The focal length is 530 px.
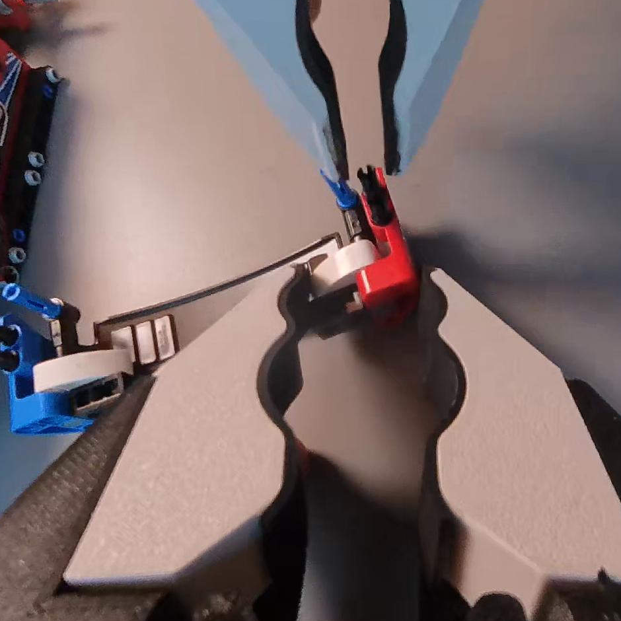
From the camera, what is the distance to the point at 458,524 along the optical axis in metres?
0.07

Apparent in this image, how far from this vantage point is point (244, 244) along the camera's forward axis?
0.18 meters

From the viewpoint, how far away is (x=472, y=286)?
150 mm

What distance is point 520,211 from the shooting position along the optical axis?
0.15 m

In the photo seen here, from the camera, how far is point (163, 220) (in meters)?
0.19

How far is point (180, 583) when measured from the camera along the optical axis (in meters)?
0.06

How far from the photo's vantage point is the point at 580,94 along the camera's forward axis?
6.26 inches
